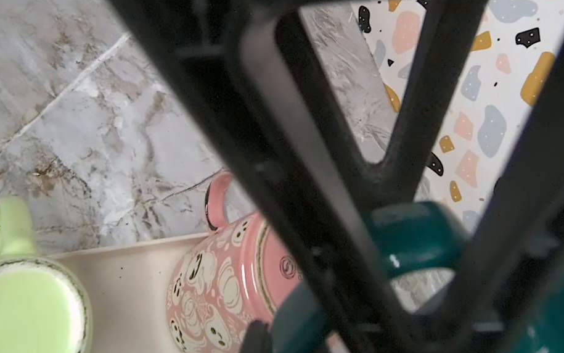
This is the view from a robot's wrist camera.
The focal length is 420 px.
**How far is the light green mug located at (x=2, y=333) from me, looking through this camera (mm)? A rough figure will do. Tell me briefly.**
180 mm or so.

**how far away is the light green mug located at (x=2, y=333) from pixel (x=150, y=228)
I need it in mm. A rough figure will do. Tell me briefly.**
Around 162 mm, point to point.

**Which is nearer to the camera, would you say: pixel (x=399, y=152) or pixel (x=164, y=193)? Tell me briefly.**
Pixel (x=399, y=152).

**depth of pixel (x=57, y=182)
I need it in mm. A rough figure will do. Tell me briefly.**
Depth: 312 mm.

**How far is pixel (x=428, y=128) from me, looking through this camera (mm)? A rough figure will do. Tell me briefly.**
107 mm from the camera.

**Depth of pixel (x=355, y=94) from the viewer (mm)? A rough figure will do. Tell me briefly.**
Depth: 574 mm.

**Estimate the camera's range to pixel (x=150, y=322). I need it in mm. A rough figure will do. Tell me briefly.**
Depth: 316 mm.

